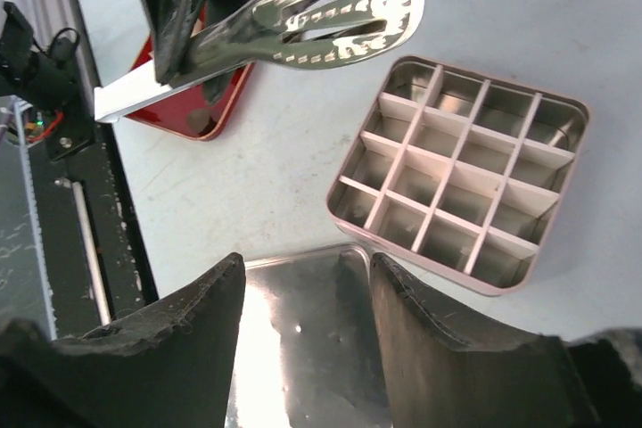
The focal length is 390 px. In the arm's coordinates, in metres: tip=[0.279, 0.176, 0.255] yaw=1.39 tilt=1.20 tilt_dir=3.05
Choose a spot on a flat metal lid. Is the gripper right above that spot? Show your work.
Flat metal lid: at (309, 348)
Where the gripper would land: (368, 305)
Offset right in the picture: about -0.061 m
Offset up in the picture: about -0.040 m
Picture right, in the arm's axes = (cos(yaw), sin(yaw)) = (cos(1.39), sin(1.39)) = (0.180, 0.984)
Picture up, in the arm's axes = (-sin(yaw), cos(yaw)) = (-0.984, 0.180)
Move = offset right * picture right + offset up * picture up = -0.061 * (0.180, 0.984) + (-0.040) * (-0.984, 0.180) = (0.028, -0.067) m
Goal = tip + move = (0.279, 0.176) + (0.028, -0.067) = (0.307, 0.109) m
Distance to move = sqrt(0.028^2 + (-0.067)^2) = 0.073 m
Lined up (within 0.02 m)? 0.073 >= 0.02, so no
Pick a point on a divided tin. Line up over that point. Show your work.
Divided tin: at (461, 169)
Where the gripper would land: (368, 305)
Offset right in the picture: about 0.093 m
Offset up in the picture: about 0.114 m
Picture right, in the arm's axes = (cos(yaw), sin(yaw)) = (cos(1.39), sin(1.39)) = (0.180, 0.984)
Picture up, in the arm's axes = (-sin(yaw), cos(yaw)) = (-0.984, 0.180)
Move = offset right * picture right + offset up * picture up = 0.093 * (0.180, 0.984) + 0.114 * (-0.984, 0.180) = (-0.095, 0.112) m
Goal = tip + move = (0.279, 0.176) + (-0.095, 0.112) = (0.184, 0.288) m
Distance to move = sqrt((-0.095)^2 + 0.112^2) = 0.147 m
Lined up already (within 0.02 m)? 0.147 >= 0.02, so no
